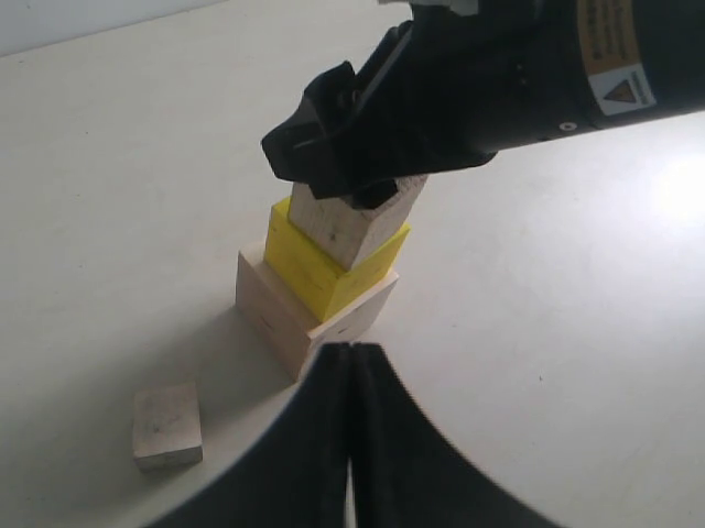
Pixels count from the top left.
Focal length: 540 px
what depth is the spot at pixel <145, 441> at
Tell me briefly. Close to 32.5 centimeters.
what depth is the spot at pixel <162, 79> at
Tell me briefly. Close to 54.7 centimeters.
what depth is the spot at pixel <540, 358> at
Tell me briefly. Close to 45.2 centimeters.
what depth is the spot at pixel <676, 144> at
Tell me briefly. Close to 64.5 centimeters.
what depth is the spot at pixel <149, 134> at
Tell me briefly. Close to 50.6 centimeters.
